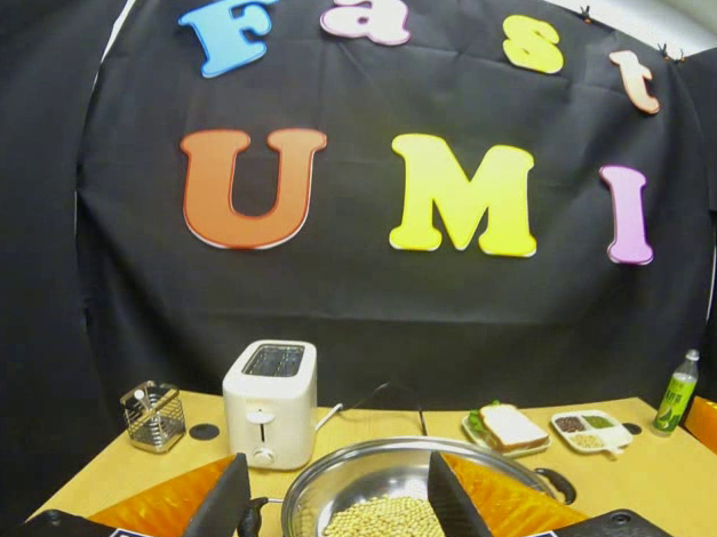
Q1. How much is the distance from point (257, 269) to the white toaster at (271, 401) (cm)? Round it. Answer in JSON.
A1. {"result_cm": 37}

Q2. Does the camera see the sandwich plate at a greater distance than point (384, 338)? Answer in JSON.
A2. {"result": false}

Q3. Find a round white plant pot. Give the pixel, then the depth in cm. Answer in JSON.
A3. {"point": null, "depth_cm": null}

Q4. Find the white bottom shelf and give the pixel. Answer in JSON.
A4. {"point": null}

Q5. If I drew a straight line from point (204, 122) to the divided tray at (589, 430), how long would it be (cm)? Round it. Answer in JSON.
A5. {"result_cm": 107}

